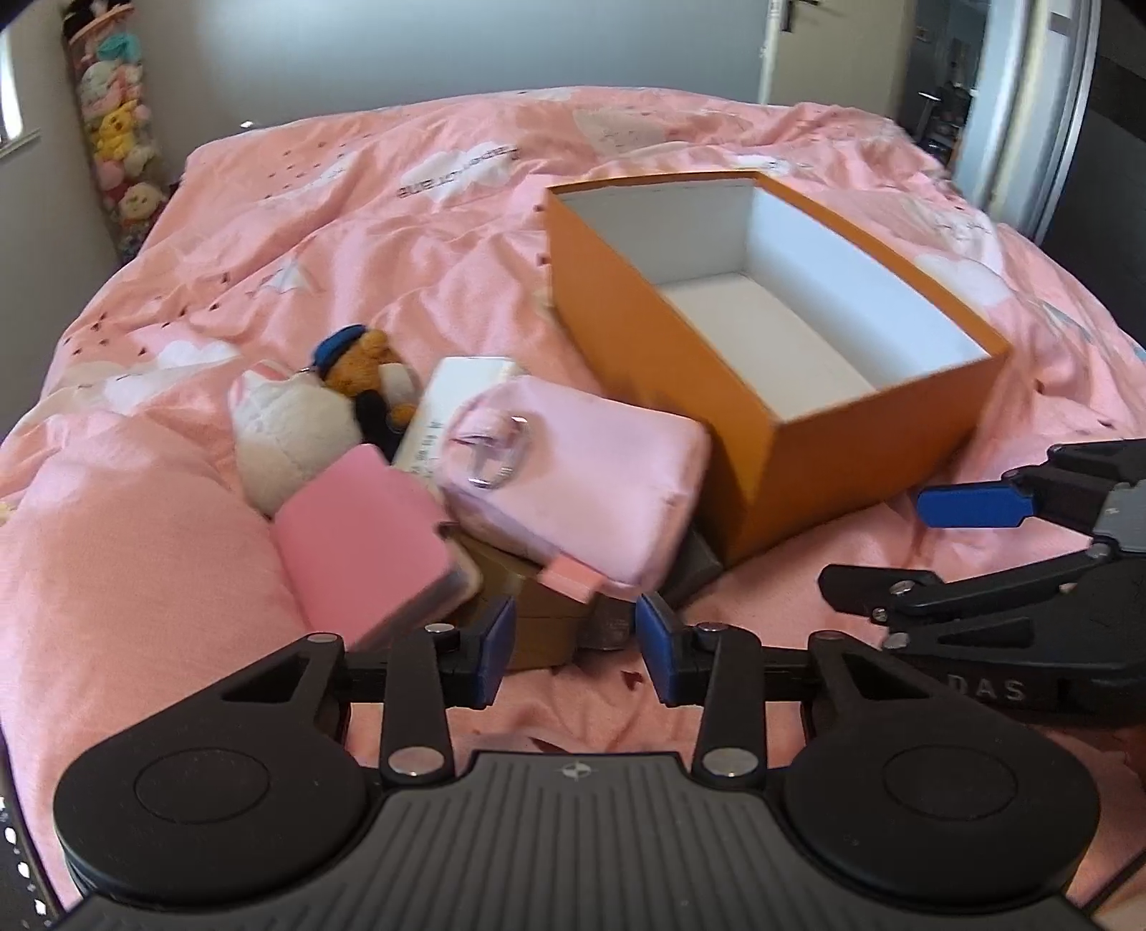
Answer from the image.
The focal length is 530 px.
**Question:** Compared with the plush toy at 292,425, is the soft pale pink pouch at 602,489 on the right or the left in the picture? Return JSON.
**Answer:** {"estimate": "right"}

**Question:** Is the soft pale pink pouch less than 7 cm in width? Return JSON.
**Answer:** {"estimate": false}

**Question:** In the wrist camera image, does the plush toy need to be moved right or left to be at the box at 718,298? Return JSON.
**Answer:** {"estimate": "right"}

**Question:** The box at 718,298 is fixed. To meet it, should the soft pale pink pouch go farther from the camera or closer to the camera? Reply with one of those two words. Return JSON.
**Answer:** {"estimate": "farther"}

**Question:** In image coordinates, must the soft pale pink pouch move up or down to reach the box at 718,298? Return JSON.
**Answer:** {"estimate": "up"}

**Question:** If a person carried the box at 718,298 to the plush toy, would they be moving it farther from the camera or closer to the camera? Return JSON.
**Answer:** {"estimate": "closer"}

